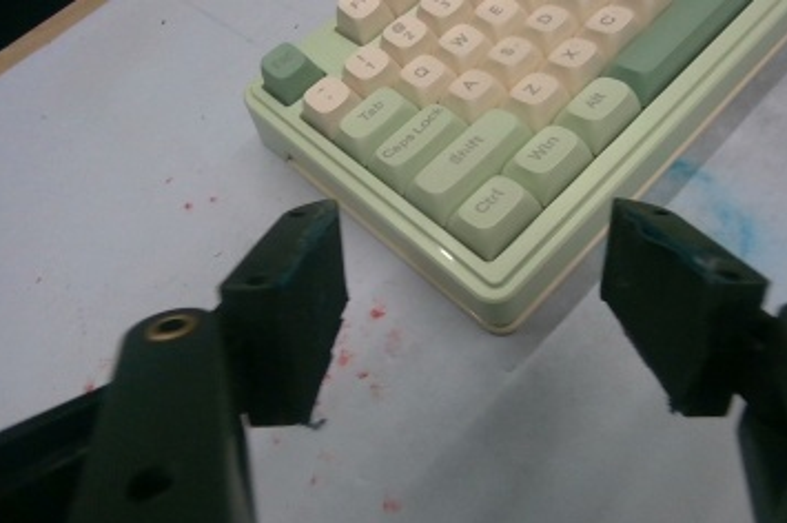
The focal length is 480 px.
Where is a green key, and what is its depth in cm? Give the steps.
Location: (291, 72)
Edges: (268, 91), (303, 56)
Size in the image = √((303 - 268)² + (91 - 56)²) = 49 px
Actual size ≈ 1.8 cm
Depth = focal length · actual size / size in the image = 480 · 1.8 / 49 = 17.6 cm
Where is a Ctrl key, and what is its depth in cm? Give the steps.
Location: (499, 209)
Edges: (466, 243), (522, 187)
Size in the image = √((522 - 466)² + (243 - 187)²) = 79 px
Actual size ≈ 2.2 cm
Depth = focal length · actual size / size in the image = 480 · 2.2 / 79 = 13.4 cm
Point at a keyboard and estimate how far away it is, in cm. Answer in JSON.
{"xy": [471, 116], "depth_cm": 15.5}
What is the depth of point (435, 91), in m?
0.164
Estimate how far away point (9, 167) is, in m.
0.256
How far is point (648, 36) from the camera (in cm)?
15.4
